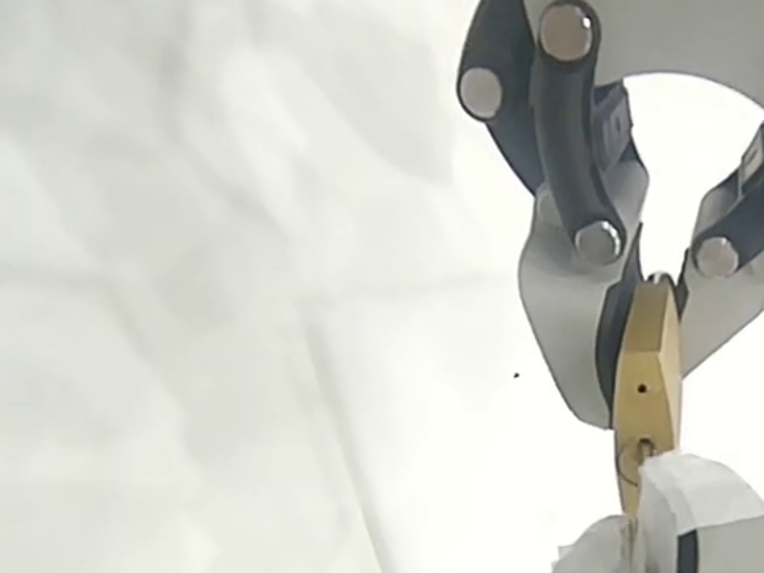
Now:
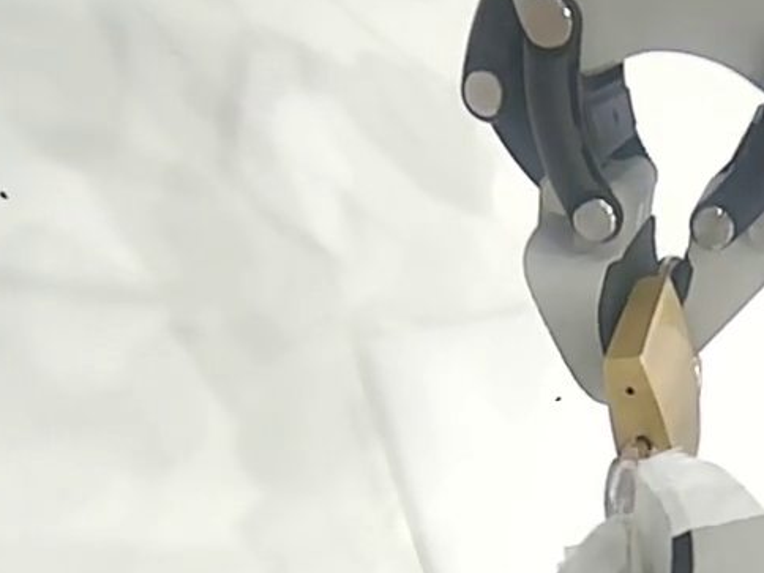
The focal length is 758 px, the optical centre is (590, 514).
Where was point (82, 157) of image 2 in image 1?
[1, 104]
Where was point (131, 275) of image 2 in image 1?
[59, 239]
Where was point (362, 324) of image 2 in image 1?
[309, 294]
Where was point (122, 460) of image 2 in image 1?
[53, 444]
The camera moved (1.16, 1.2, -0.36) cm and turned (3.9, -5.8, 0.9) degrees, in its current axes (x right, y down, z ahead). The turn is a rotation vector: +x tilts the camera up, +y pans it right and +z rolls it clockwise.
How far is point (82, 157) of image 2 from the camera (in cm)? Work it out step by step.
Same point in image 1: (1, 104)
Lens distortion: too large to triangulate
Depth ~ 20.0 cm
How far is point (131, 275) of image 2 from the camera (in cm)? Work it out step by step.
Same point in image 1: (59, 239)
Lens distortion: too large to triangulate
Depth ~ 20.6 cm
